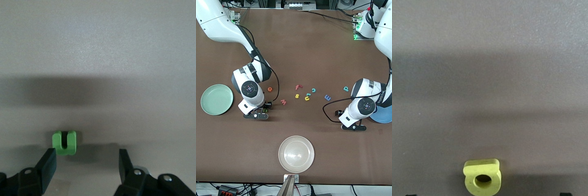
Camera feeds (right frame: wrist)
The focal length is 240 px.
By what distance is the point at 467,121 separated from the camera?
0.514 feet

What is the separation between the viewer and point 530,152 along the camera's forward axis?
0.515 feet

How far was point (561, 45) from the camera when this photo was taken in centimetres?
14.1

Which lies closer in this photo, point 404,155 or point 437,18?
point 437,18

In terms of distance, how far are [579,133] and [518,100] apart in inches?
1.78

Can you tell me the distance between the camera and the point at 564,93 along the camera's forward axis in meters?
0.146

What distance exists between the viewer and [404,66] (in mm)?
153

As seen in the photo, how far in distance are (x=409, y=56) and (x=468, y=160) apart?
0.255ft

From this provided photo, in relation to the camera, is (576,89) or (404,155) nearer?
(576,89)

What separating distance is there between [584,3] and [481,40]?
63 millimetres

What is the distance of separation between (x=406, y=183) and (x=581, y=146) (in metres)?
0.125

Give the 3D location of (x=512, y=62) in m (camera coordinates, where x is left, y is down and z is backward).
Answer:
(-0.014, -0.022, -0.146)

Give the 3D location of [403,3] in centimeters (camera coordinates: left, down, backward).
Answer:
(5.1, -5.5, -14.5)

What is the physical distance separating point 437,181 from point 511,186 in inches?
2.05

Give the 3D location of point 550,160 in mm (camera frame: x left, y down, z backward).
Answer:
(-41, 42, -157)

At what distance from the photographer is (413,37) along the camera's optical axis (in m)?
0.149

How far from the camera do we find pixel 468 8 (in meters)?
0.142

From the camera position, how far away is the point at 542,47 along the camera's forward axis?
0.466 ft

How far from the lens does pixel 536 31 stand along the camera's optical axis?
0.462 ft

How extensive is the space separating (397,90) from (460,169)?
67 millimetres
